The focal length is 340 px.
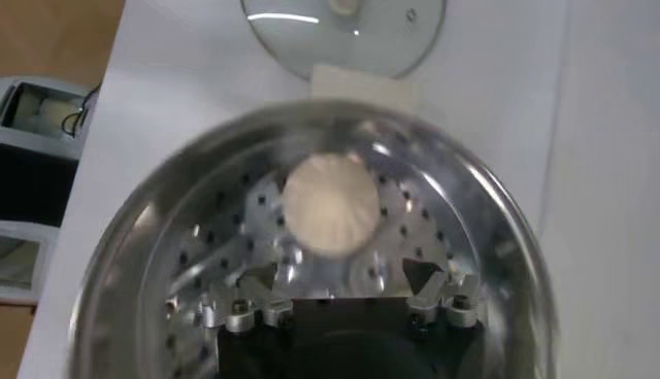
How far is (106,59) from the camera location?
1100mm

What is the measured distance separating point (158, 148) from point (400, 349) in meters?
0.385

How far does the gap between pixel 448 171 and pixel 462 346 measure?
12.9 cm

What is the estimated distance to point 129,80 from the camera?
413 mm

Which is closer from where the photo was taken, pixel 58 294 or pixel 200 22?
pixel 58 294

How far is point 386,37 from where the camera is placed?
18.14 inches

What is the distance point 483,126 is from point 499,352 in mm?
325

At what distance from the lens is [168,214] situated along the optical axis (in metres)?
0.252

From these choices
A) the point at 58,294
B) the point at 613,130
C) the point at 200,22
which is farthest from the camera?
the point at 613,130

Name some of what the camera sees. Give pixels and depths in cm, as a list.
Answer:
- freed baozi (330,207): 23.6 cm
- steamer (495,257): 24.5 cm

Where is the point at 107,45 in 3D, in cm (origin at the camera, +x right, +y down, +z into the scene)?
(-73.7, -49.1, 110.4)

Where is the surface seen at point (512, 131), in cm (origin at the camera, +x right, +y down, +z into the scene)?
(25.4, -9.1, 47.8)

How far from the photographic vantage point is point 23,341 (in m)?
1.006

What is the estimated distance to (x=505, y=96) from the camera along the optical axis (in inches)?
18.96

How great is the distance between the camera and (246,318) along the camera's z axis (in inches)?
5.76

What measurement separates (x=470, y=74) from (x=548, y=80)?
4.76 inches

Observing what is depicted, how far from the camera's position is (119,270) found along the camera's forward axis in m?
0.210

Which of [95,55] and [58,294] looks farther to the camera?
[95,55]
